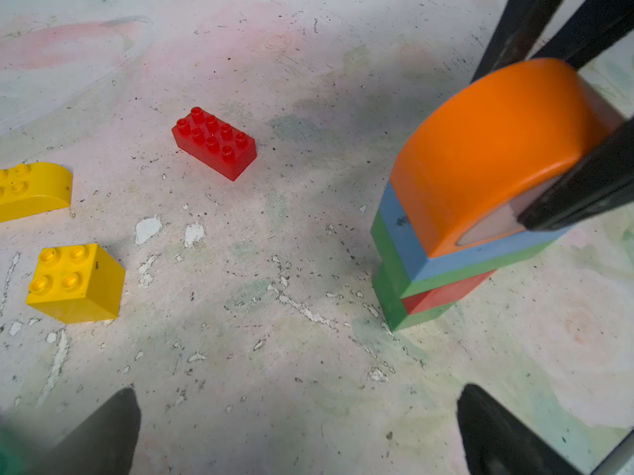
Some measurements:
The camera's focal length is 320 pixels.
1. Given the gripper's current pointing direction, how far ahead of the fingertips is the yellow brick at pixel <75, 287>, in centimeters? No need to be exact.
8
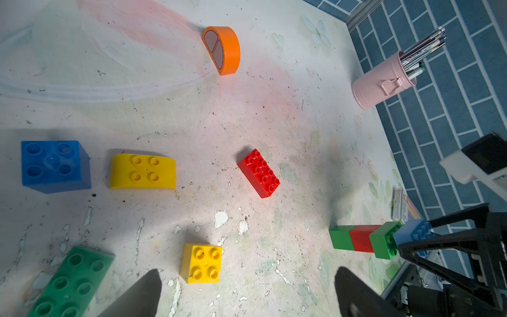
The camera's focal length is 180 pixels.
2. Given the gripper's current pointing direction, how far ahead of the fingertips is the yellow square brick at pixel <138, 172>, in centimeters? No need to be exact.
10
